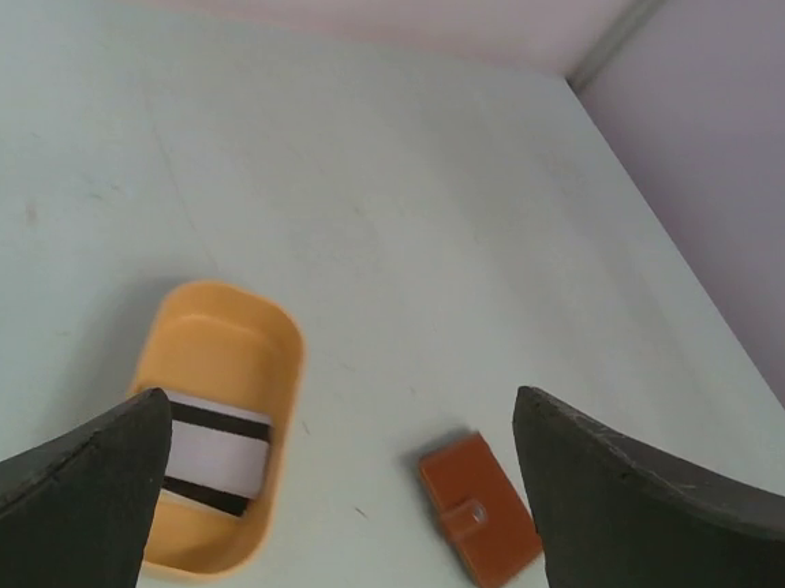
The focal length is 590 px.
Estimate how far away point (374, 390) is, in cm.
47.1
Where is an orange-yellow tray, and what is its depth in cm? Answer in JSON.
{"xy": [221, 355], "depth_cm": 42.4}
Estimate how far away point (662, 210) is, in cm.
88.2
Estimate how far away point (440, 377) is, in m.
0.507
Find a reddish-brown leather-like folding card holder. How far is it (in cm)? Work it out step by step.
Pixel: (482, 515)
Edges: (441, 449), (516, 573)
Size in pixels = √((516 − 441)² + (573 − 449)²) = 145 px
Real size ≈ 10.2 cm
Depth = focal length × real size / size in pixels = 590 × 10.2 / 145 = 41.5 cm
